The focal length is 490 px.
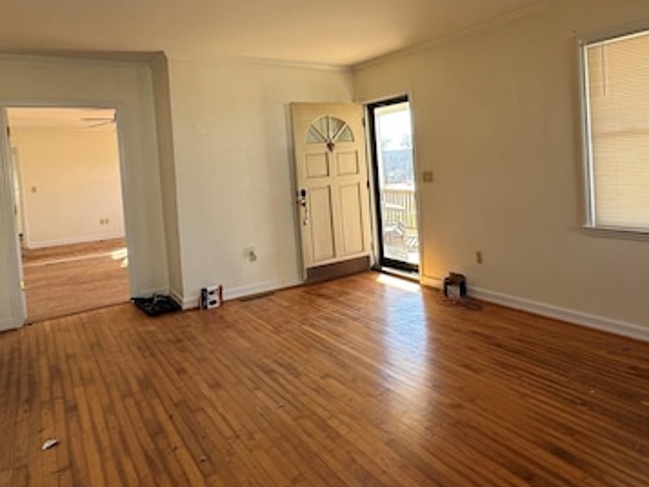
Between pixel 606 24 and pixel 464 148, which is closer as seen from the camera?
pixel 606 24

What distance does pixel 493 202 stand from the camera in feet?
13.7

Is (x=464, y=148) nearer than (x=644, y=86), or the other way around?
(x=644, y=86)

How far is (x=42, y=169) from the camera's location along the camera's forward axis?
1001 centimetres

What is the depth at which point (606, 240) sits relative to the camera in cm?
332

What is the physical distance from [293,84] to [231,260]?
2051 mm

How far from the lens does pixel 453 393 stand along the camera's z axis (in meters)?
2.88

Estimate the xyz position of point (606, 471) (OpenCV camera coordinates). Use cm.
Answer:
(121, 95, 207)

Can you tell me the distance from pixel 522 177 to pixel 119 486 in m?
3.29

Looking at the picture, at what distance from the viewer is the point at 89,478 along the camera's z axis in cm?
258

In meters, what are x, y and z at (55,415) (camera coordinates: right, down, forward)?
(-1.52, 0.96, 3.27)

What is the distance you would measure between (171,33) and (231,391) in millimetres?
2862

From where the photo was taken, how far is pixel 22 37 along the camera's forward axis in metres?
4.13

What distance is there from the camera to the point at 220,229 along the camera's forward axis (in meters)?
5.25

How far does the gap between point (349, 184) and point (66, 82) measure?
10.0 feet

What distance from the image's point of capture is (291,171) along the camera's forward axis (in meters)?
5.54

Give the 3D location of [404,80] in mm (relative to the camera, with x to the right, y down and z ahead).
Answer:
(870, -1749, 4948)

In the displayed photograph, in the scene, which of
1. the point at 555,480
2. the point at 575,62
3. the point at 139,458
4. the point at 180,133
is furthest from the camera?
the point at 180,133

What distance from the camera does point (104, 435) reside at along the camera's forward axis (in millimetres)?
2967

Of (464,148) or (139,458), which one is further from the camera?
(464,148)

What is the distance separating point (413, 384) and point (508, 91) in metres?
2.45

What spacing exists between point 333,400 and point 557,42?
2.95 m

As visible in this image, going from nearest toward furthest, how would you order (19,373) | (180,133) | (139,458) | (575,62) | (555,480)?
(555,480)
(139,458)
(575,62)
(19,373)
(180,133)
